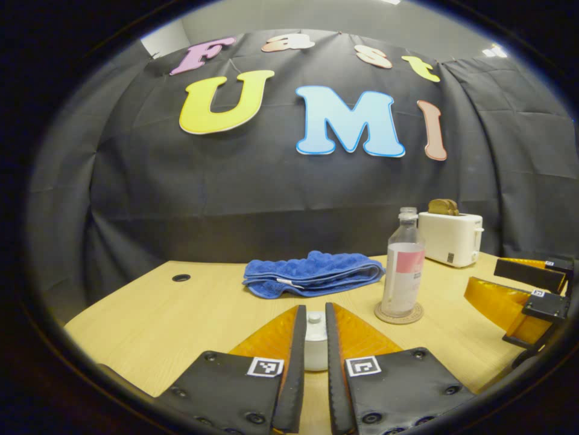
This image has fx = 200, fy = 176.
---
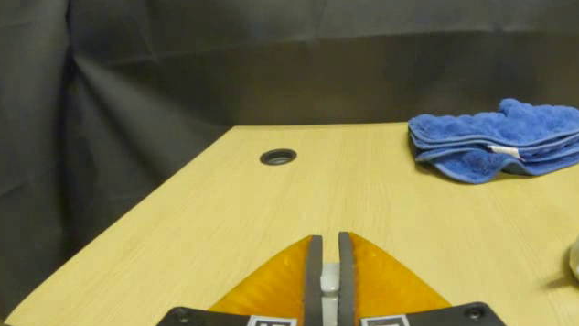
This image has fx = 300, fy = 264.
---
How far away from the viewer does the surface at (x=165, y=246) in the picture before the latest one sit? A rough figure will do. ~604 mm.
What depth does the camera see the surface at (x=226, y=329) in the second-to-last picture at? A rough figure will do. ~268 mm.
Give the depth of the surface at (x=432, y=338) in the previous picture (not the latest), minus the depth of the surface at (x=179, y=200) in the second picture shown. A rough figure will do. -184 mm.
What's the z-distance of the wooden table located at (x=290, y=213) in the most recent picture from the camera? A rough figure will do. ~322 mm.
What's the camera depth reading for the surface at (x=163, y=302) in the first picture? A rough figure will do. ~329 mm.
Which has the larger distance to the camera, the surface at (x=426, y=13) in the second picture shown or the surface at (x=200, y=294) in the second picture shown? The surface at (x=426, y=13) in the second picture shown.
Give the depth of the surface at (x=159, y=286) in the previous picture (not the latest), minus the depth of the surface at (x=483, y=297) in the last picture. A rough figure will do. 242 mm.
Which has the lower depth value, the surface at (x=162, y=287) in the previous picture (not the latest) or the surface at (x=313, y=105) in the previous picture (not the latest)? The surface at (x=162, y=287) in the previous picture (not the latest).
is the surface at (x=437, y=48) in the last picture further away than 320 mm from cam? Yep.
